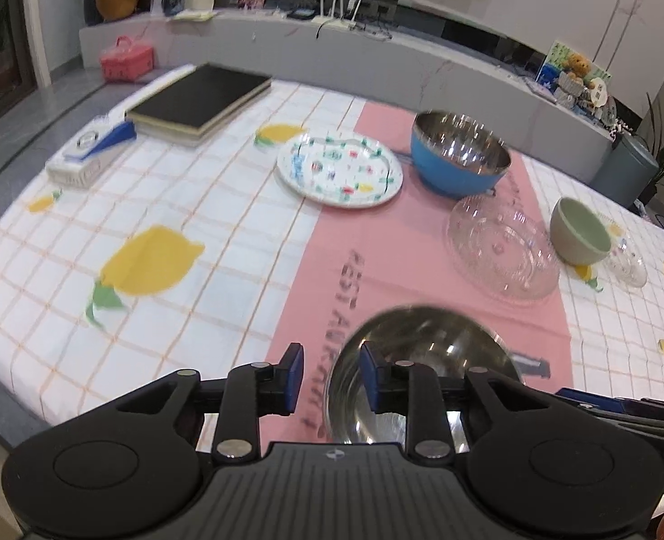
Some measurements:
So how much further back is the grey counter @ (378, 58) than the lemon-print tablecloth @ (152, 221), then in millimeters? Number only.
968

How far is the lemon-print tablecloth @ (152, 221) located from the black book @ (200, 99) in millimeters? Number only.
240

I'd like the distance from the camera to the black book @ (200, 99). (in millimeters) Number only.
439

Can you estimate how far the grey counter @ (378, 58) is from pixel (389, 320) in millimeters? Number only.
1468

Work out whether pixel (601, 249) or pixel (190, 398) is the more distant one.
pixel (601, 249)

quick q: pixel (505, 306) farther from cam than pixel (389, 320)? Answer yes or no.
Yes

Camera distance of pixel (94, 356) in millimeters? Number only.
227

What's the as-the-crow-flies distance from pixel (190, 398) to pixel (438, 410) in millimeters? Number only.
64

